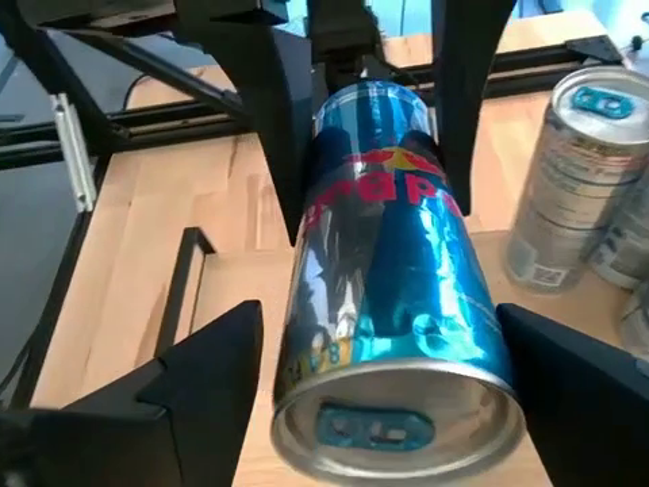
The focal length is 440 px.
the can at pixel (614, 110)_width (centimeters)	4.6
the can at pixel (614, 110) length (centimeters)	13.7
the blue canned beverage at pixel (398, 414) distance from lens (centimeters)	8.6
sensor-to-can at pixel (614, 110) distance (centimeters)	18.9
